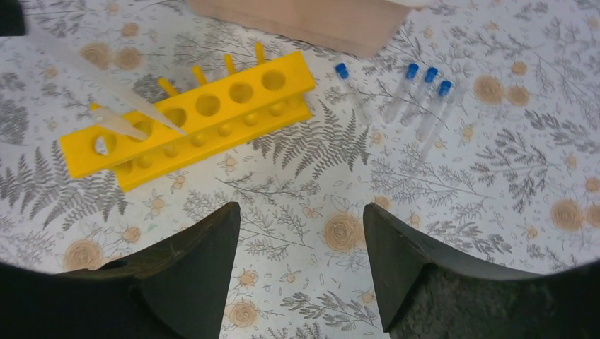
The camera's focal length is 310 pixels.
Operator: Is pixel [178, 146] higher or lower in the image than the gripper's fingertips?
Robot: Pixel [178, 146] is higher in the image.
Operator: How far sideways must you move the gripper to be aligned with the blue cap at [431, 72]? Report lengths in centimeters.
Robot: Probably 16 centimeters right.
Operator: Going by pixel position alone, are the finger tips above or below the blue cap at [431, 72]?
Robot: In the image, the finger tips are below the blue cap at [431, 72].
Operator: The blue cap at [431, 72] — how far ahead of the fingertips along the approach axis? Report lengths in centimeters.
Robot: Still 26 centimeters.
